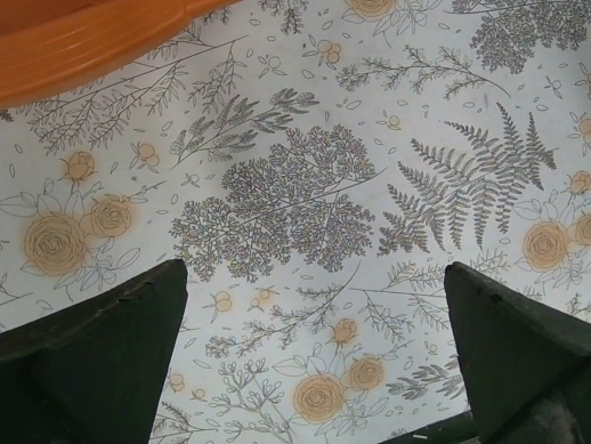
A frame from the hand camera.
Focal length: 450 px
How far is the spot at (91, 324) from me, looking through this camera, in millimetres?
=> 91 millimetres from the camera.
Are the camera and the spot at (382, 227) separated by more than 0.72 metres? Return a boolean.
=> false
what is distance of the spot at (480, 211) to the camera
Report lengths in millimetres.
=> Estimated at 334 millimetres.
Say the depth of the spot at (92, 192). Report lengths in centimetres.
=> 30.8 centimetres or so.
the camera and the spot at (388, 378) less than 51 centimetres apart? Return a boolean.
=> true
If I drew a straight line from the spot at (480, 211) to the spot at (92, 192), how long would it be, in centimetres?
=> That's roughly 28.1 centimetres.
